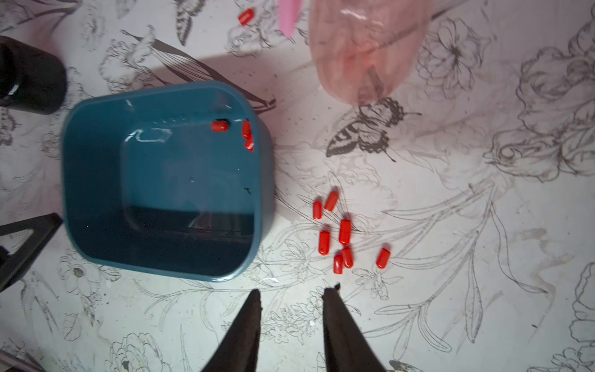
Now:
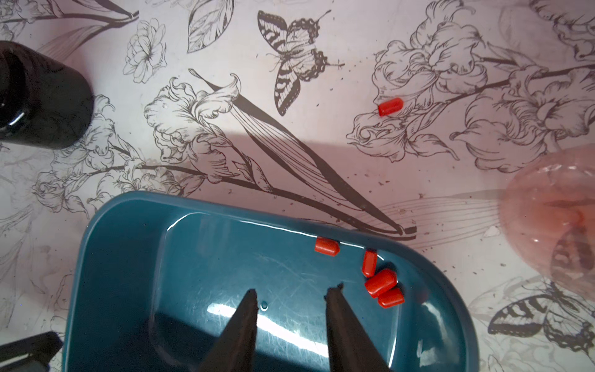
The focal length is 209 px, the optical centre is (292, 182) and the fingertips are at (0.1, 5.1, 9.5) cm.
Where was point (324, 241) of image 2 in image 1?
[217, 122]
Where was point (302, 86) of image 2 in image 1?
[193, 20]
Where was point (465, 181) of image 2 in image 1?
[300, 57]
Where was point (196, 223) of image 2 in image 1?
[143, 139]
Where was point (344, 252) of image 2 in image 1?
[231, 128]
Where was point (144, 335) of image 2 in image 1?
[120, 216]
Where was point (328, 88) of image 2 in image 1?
[209, 17]
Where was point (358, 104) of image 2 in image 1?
[229, 22]
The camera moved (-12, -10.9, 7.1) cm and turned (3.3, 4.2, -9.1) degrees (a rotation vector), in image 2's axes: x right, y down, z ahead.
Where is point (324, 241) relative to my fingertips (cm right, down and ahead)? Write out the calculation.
In image 1: (217, 122)
Lens distortion: small, but non-square pixels can throw off triangulation
Depth by eye ≈ 16.8 cm
Right of the camera ≈ 2.6 cm
Down from the camera ≈ 4.4 cm
From the fingertips = (right, down, depth) - fingertips = (2.6, 4.4, 16.8) - (0.1, 5.1, 9.5) = (2.5, -0.7, 7.3) cm
Is that point where the fingertips would close? no
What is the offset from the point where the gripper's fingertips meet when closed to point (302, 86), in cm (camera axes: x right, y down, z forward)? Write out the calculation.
In image 1: (193, 20)
Lens distortion: small
Without the rotation = (193, 20) rotated by (-3.3, -4.2, 9.1) degrees = (205, 19)
Shift in x = 205 - 302 = -97 px
Pixels from centre = 205 - 292 = -87 px
Depth = (focal length × move right - pixels from centre × move ahead) / shift = (209 × (-12) - (-87) × 7.1) / (-97) = (-2508 - (-617.7)) / (-97) = -1890.3 / (-97) = 19.5 cm
Right of the camera ≈ 1.0 cm
Down from the camera ≈ -8.3 cm
From the fingertips = (right, down, depth) - fingertips = (1.0, -8.3, 19.5) - (0.1, 5.1, 9.5) = (0.9, -13.4, 10.0) cm
Is that point where the fingertips would close? no
